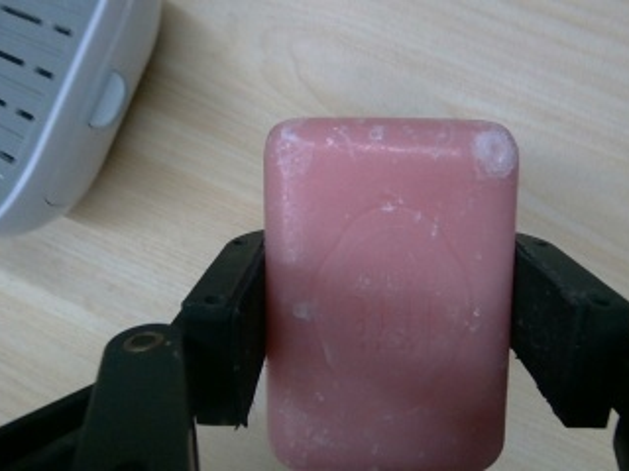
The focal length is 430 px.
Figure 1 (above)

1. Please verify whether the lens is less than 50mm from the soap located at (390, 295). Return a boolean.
False
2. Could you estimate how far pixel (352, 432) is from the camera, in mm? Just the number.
85
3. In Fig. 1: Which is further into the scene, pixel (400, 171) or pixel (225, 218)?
pixel (225, 218)
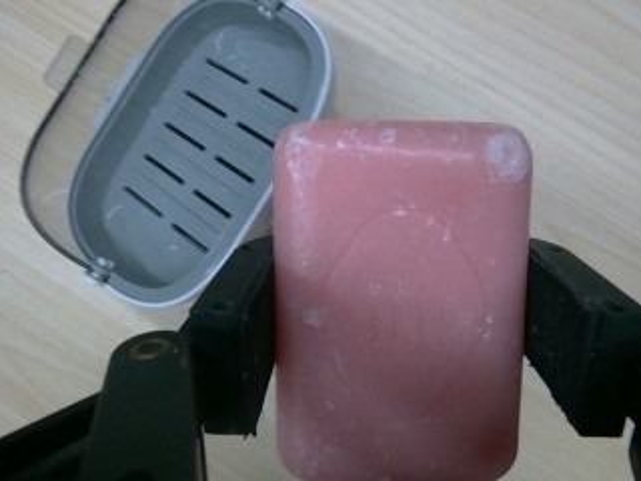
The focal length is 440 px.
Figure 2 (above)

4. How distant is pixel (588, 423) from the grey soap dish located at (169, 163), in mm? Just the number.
176
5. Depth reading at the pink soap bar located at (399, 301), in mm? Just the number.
80
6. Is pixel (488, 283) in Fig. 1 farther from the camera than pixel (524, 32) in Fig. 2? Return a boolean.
False
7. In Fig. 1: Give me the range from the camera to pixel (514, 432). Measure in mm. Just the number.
169
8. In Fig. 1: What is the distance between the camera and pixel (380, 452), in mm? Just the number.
84
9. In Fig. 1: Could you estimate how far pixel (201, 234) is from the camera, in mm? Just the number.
186
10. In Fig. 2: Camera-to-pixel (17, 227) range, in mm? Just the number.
233
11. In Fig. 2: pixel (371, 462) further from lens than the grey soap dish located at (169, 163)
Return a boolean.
False
